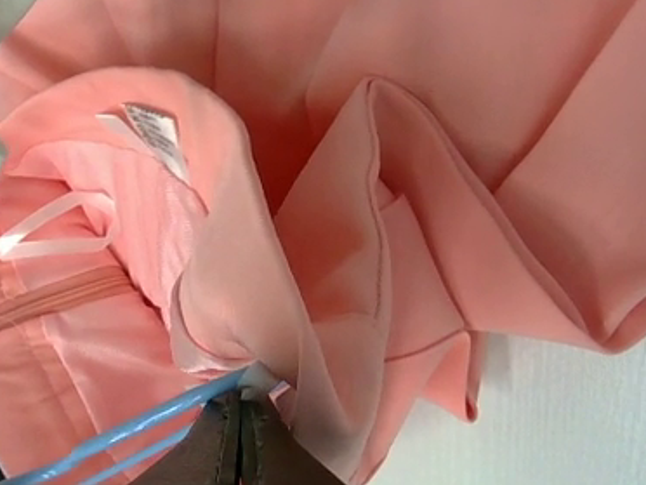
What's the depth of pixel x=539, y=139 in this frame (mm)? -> Estimated at 201 mm.
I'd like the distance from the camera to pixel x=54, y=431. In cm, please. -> Its depth is about 27.0 cm.
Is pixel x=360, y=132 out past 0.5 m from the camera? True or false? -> False
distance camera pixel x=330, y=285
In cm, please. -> Roughly 18.7 cm from the viewpoint.
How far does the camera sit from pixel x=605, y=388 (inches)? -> Around 9.1 in.
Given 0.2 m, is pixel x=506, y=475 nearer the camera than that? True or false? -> False
